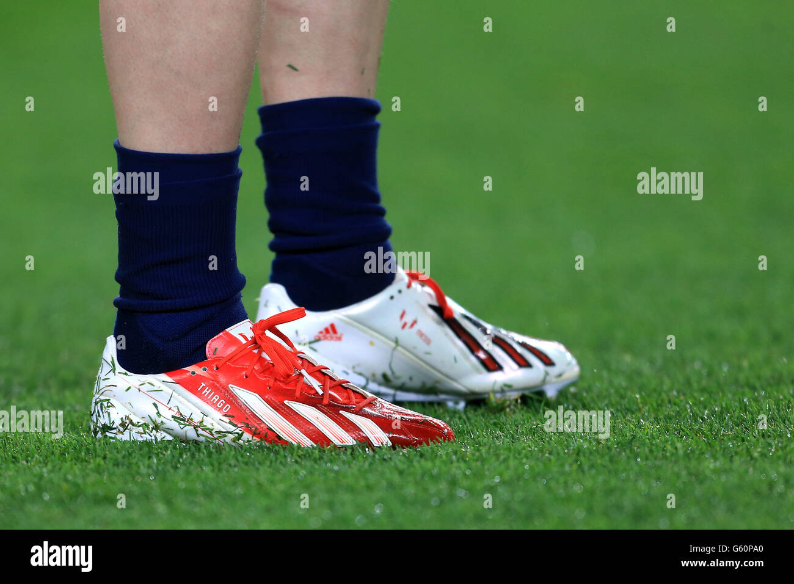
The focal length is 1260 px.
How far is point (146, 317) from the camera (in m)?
0.927
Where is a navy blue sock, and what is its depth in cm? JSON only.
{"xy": [177, 259], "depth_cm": 91.7}
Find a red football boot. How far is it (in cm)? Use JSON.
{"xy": [250, 396], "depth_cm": 92.4}
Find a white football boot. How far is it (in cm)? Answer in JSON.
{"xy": [423, 346], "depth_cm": 110.5}
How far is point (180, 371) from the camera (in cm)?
92.8
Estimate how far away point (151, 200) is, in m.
0.901
